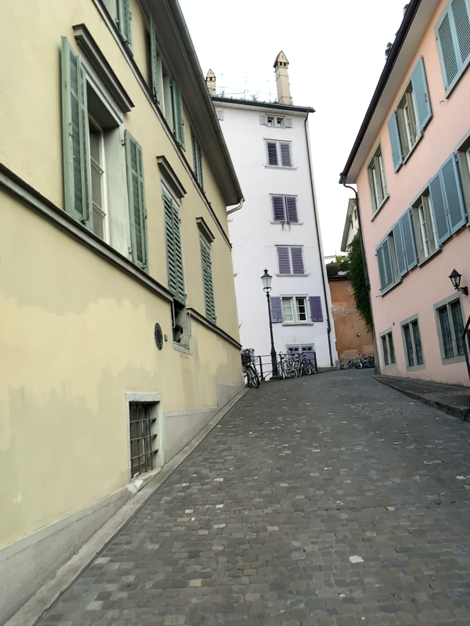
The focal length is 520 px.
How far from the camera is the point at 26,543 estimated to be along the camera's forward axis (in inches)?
124

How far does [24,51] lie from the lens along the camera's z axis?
3.96m

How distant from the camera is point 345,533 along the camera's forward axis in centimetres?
382

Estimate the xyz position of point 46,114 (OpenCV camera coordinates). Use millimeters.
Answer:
(-1508, -1564, 4164)

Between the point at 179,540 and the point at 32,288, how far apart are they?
2.11m

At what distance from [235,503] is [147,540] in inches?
38.7

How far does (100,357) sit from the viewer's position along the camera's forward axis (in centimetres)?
466

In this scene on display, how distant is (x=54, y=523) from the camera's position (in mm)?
3465

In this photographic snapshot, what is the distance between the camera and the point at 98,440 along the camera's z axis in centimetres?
443

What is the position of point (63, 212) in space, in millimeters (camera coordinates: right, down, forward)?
(-1396, -799, 4238)

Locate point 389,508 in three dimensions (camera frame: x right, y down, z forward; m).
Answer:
(1.25, 1.61, 4.27)

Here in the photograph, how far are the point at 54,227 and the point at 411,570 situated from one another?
3.45 m

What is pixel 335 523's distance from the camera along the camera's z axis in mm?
4016

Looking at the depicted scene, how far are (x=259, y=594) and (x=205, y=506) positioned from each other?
5.31ft

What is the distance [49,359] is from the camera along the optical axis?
3.67m

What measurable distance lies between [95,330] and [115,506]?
1535 mm

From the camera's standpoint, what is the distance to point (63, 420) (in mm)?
3785
